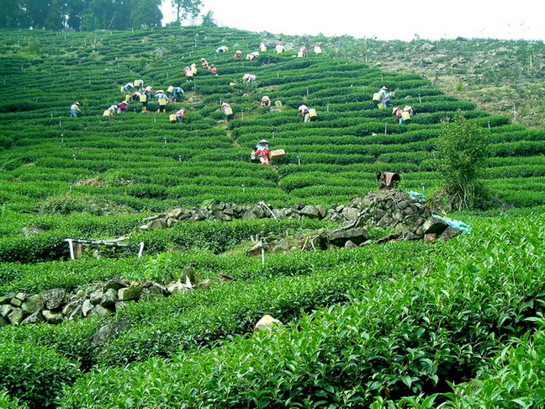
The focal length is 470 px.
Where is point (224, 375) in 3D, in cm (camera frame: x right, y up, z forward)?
(-51, -180, 498)

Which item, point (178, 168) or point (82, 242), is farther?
point (178, 168)

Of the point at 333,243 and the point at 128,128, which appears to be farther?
the point at 128,128

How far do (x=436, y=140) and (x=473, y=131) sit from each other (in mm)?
7123

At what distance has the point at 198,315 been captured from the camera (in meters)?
8.41

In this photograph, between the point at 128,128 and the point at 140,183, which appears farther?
the point at 128,128

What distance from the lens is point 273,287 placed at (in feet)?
28.9

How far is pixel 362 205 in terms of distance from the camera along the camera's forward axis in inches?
696

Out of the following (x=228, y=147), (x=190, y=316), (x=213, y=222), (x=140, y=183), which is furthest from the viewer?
(x=228, y=147)

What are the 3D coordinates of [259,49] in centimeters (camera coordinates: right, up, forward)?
(-136, 1618, 4938)

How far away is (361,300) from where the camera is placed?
7.06m

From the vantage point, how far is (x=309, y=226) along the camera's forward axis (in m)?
16.4

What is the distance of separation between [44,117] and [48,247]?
22.7m

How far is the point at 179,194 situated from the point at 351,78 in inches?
847

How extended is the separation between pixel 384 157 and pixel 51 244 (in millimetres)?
17490

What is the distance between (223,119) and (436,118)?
14672 millimetres

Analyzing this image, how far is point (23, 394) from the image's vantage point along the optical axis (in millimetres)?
6992

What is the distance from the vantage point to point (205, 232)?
16.2 m

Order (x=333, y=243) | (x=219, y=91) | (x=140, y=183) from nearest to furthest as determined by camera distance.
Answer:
(x=333, y=243) < (x=140, y=183) < (x=219, y=91)

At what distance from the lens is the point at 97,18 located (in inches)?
2771

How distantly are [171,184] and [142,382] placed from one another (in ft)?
60.8

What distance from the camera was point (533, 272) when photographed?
18.3ft

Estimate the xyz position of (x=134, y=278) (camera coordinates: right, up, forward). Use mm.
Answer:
(-3301, -1787, 11367)
